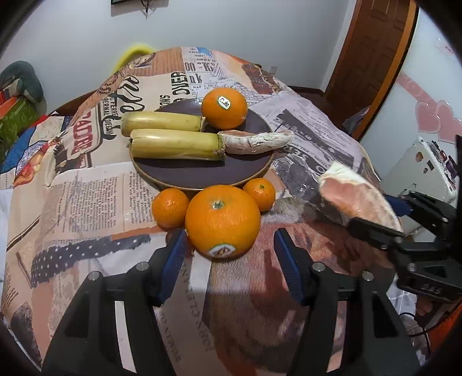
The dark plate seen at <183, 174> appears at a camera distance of 19 cm.
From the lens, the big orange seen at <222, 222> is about 12 cm away.
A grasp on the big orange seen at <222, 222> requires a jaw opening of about 6 cm.
